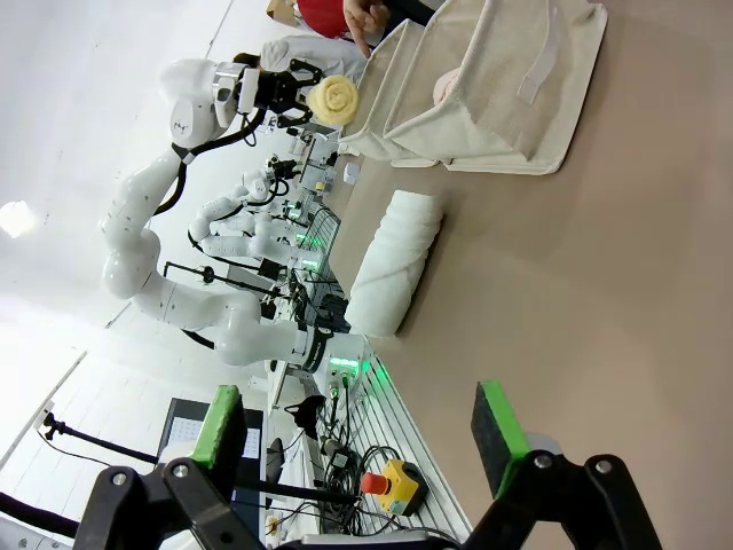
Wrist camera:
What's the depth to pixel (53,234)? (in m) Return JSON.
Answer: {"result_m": 4.07}
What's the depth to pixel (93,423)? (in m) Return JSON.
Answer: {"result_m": 2.59}
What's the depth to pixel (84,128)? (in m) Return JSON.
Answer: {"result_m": 3.90}
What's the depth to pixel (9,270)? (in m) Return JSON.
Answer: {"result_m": 3.95}
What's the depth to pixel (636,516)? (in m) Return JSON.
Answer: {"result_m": 0.07}
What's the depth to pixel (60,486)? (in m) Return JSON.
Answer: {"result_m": 1.81}
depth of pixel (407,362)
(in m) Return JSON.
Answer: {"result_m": 0.56}
